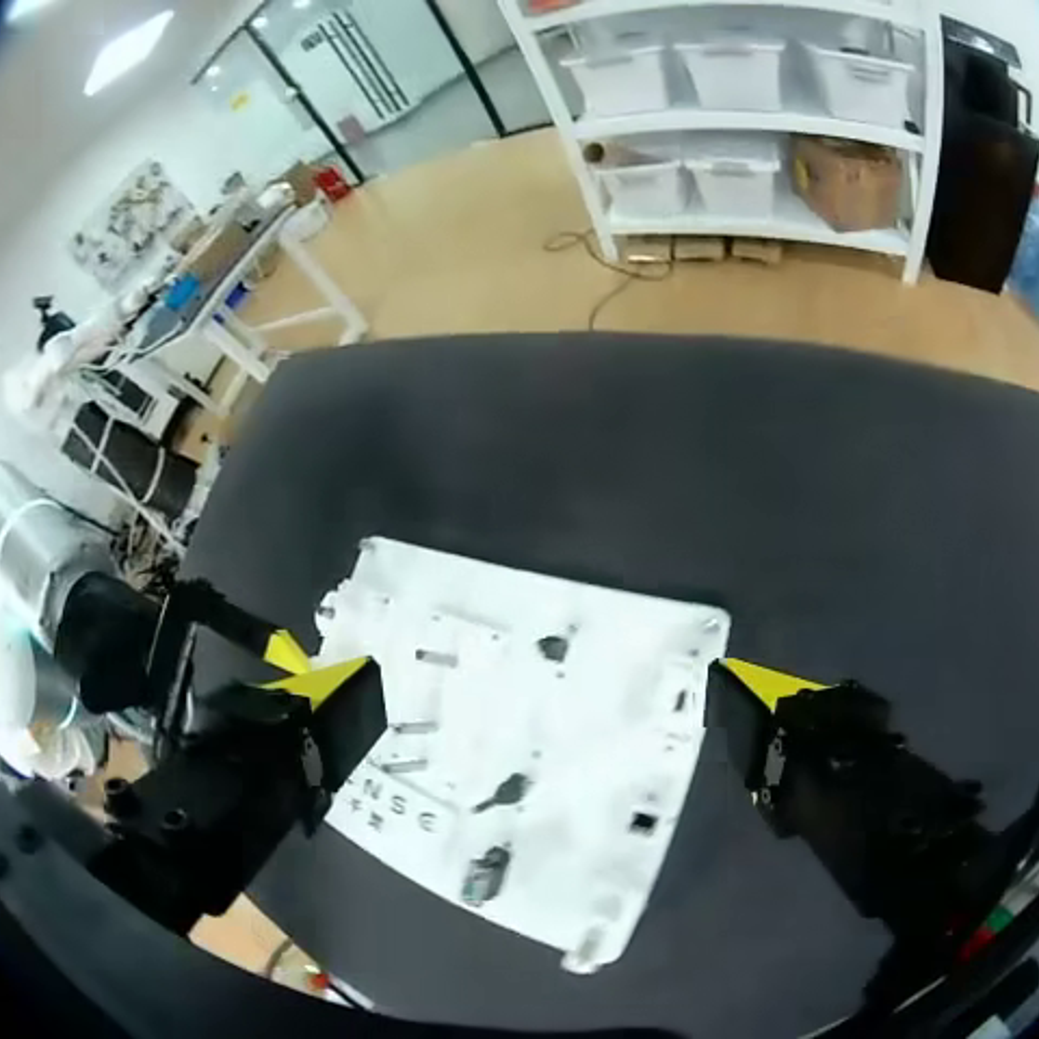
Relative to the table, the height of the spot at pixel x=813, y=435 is 0.0 cm.
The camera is 28.4 cm above the table.
